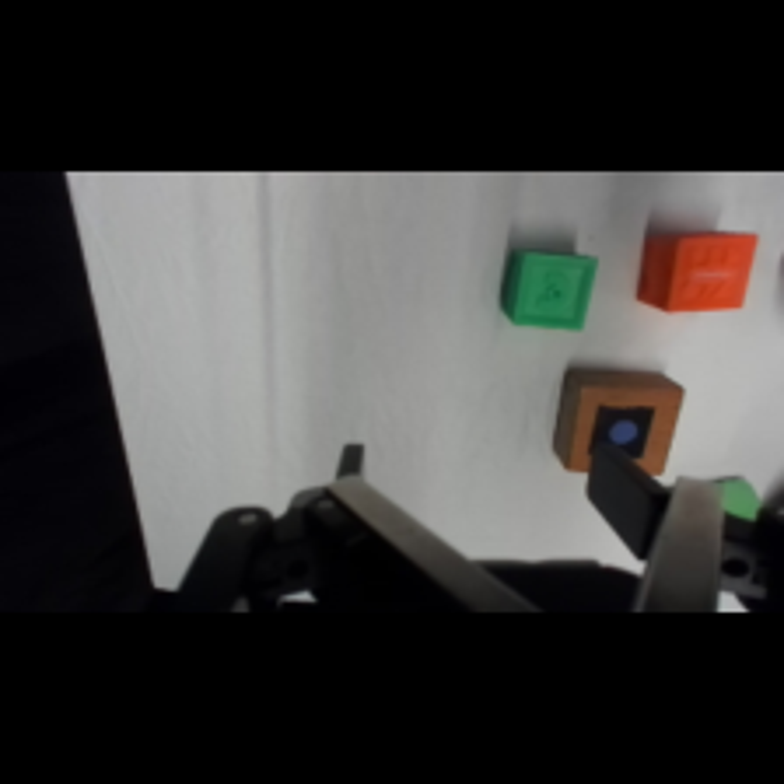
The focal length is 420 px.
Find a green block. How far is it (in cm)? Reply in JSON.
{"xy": [551, 288], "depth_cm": 33.0}
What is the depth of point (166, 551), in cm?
50.7
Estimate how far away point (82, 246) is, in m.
0.390
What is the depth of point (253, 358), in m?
0.415
